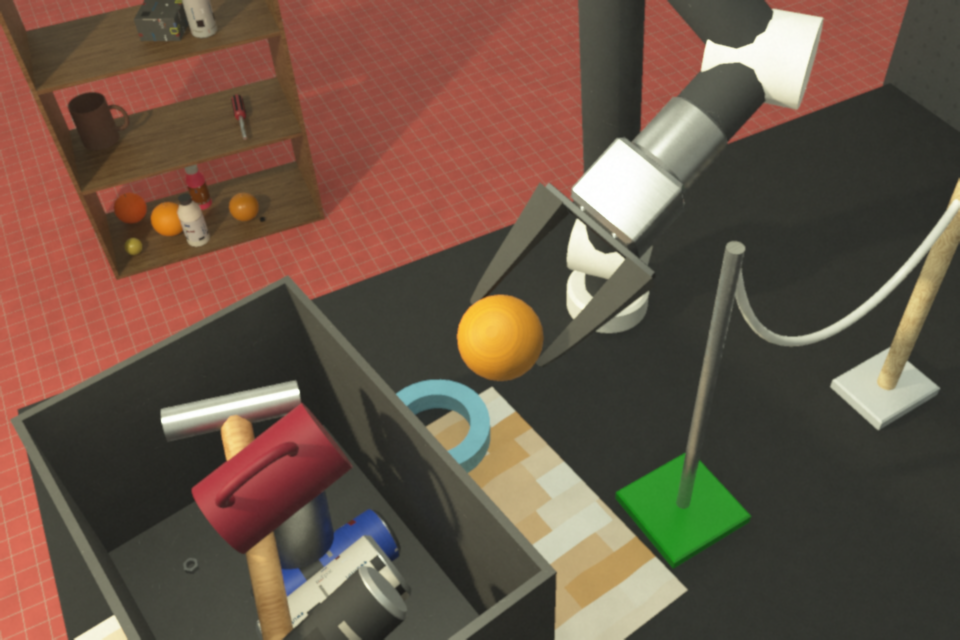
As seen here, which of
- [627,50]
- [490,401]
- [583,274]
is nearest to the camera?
[627,50]

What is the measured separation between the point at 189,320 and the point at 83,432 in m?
1.394

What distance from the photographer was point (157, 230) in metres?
2.343

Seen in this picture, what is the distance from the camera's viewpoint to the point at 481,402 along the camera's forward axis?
40.55 inches

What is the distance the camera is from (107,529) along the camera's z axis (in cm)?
93.3

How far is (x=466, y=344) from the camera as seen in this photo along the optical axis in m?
0.764

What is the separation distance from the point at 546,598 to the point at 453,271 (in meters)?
0.568

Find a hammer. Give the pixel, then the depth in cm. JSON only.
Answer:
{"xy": [236, 439], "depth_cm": 79.2}

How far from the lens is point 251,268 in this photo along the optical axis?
7.552 feet

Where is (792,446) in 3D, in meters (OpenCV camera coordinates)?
(0.322, 0.130, 1.006)

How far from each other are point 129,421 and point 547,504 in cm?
40.3

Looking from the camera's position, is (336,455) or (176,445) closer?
(336,455)

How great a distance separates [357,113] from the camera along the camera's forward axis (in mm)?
2700

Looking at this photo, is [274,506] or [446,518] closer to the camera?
[274,506]

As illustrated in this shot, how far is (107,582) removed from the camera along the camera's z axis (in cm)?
69.2

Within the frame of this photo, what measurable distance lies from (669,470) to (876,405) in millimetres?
236

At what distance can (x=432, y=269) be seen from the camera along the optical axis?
1.203m

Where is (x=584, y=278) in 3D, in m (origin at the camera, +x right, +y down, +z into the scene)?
(0.121, -0.048, 1.133)
